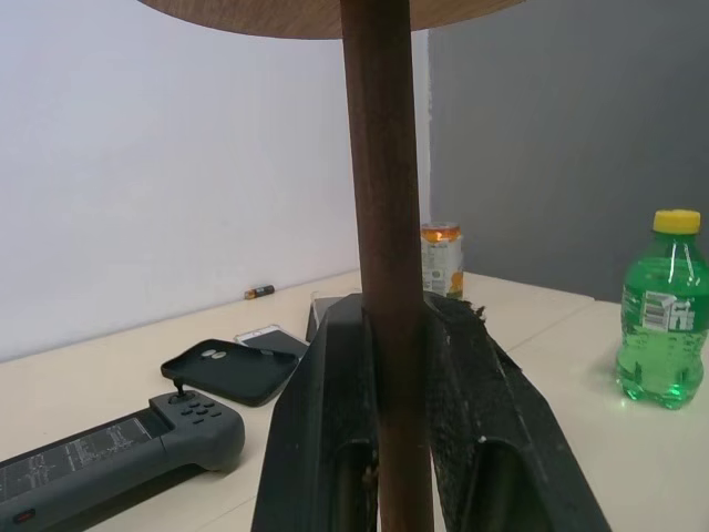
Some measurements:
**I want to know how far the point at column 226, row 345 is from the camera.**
~51.5 cm

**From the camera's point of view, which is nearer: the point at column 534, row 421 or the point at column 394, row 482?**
The point at column 534, row 421

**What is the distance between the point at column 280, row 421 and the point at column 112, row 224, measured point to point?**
~61.7 cm

